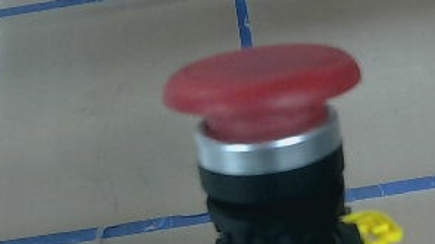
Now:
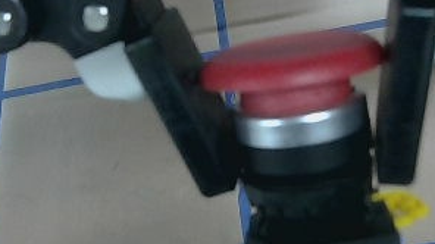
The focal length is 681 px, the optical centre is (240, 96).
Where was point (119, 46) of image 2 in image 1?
moved
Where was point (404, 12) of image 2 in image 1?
moved
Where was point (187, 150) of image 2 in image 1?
moved
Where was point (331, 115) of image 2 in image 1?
moved
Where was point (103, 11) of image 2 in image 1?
moved
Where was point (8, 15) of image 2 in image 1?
moved
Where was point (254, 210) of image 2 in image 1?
on the gripper
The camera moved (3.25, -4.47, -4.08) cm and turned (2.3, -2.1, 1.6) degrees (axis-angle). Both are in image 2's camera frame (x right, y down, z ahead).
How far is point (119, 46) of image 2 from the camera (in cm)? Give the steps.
In image 1: it moved, so can't triangulate
Depth by eye ≈ 14.4 cm
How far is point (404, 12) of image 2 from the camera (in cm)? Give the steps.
In image 1: it moved, so can't triangulate
Depth by eye ≈ 13.6 cm
